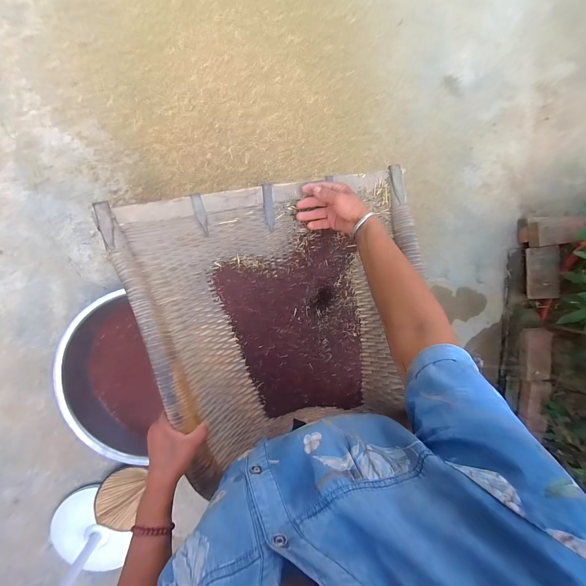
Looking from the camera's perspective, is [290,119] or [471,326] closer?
[290,119]

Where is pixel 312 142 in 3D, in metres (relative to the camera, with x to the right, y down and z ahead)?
(0.085, -0.664, 1.206)

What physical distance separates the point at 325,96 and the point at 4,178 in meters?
1.391

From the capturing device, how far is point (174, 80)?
3.737 ft

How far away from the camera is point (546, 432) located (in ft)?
4.166

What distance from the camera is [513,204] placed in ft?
4.073

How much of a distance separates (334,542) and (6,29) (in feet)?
6.172

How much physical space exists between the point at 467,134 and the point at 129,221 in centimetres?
147.0

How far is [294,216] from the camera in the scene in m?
0.544

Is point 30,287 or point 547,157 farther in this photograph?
point 547,157

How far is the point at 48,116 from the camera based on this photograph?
1114mm

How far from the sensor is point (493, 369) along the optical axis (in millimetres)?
1352

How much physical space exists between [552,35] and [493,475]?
2039 mm

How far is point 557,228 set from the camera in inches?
47.43

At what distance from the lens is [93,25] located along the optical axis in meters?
1.102

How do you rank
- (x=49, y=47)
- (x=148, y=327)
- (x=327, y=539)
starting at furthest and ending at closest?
(x=49, y=47) → (x=148, y=327) → (x=327, y=539)

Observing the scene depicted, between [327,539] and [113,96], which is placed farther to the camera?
[113,96]

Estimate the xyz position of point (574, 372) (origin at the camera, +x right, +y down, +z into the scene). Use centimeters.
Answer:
(133.8, 37.6, 129.8)

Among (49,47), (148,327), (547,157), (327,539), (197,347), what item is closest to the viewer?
(327,539)

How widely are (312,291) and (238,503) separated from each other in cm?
38.3

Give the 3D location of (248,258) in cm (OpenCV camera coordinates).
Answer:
(-8.7, -6.9, 54.3)

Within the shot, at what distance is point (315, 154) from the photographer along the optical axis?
121.3 centimetres

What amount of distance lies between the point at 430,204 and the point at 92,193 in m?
1.513
